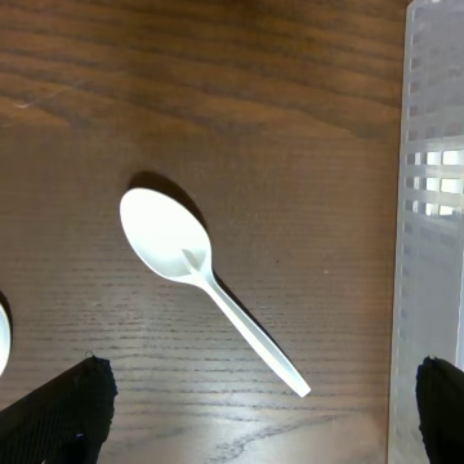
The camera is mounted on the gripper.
1. sideways move needed to align with the white spoon at pixel (168, 236) in cm?
left 5.1
2. Along the gripper's pointing direction, how far is the fingertip plane from the white spoon at pixel (168, 236) in cm? Digits only.
13.9
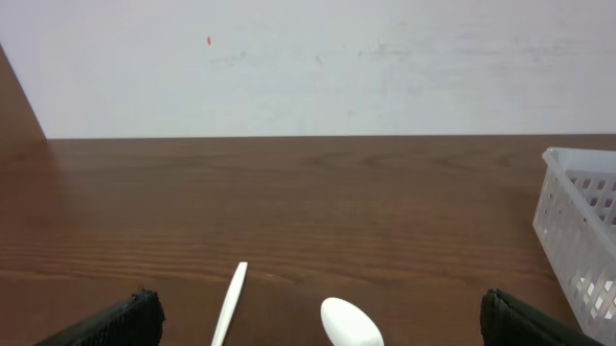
3. sideways move needed to align with the white spoon at pixel (355, 336) in cm?
right 3.0
4. Along the gripper's pointing direction, how far is the fingertip plane from the white spoon at pixel (355, 336) in cm? Digits only.
11.9
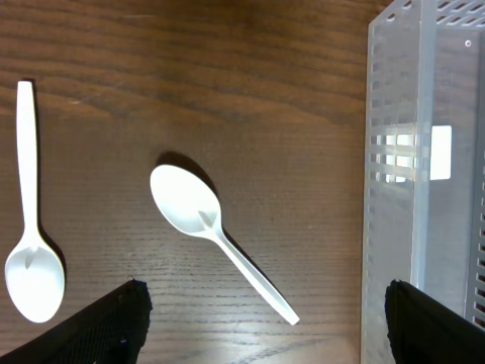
5. sideways move needed to align with the spoon at pixel (186, 200) in cm?
left 5.6
6. Along the gripper's pointing direction, how far is the fingertip plane from the spoon at pixel (186, 200) in cm? Digits only.
13.8
